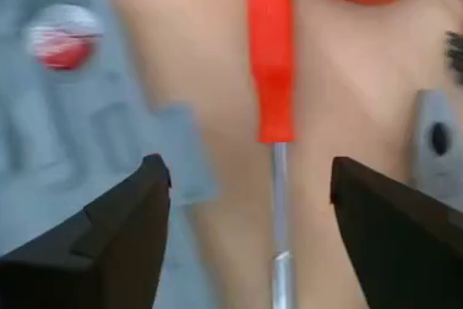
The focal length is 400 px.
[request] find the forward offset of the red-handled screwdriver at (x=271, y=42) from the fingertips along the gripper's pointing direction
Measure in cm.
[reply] approx. 7.5 centimetres
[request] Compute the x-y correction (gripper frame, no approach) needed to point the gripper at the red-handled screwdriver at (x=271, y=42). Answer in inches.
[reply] 0.5 inches right / 0.9 inches up
